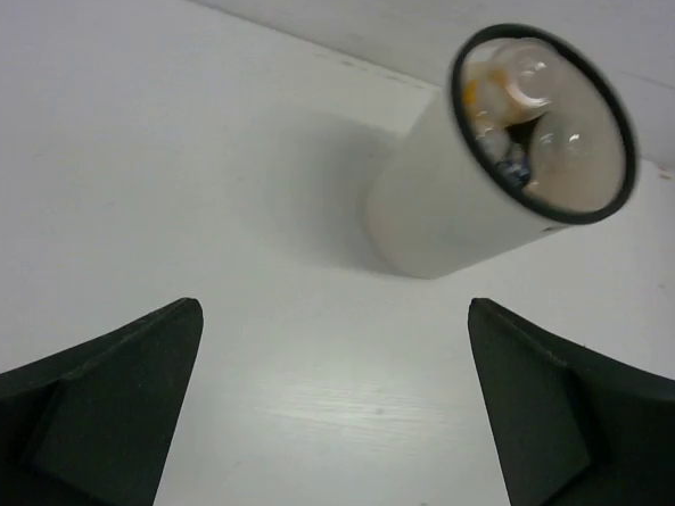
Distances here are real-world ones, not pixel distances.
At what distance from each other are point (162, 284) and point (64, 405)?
39.9 cm

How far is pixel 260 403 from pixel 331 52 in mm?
481

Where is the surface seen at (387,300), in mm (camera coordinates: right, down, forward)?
(60, 57, 532)

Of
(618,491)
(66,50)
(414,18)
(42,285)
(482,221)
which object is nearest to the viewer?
(618,491)

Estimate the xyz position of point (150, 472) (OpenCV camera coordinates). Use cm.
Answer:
(-4.8, 5.7, 11.5)

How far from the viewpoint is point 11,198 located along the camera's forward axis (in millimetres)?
442

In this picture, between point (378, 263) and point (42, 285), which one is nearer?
point (42, 285)

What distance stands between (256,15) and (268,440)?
0.531 metres

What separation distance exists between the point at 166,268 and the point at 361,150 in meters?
0.289

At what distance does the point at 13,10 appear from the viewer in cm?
50.7

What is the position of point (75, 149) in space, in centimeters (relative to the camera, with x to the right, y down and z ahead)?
(-27.7, -11.0, 47.7)

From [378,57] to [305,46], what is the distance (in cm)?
10.6

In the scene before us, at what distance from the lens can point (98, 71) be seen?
51.5 centimetres

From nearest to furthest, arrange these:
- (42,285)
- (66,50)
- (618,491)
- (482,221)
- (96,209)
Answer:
(618,491) < (482,221) < (42,285) < (96,209) < (66,50)

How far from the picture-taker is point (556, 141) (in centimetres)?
44.4

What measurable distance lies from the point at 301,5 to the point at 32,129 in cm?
35.1

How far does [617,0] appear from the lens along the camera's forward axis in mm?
534

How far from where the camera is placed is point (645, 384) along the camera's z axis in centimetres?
7.3

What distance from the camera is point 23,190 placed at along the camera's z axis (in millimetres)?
448

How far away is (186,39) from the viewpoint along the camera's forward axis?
1.857ft

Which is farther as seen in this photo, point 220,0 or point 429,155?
point 220,0

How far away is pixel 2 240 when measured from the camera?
1.400 ft

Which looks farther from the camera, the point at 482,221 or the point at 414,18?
the point at 414,18
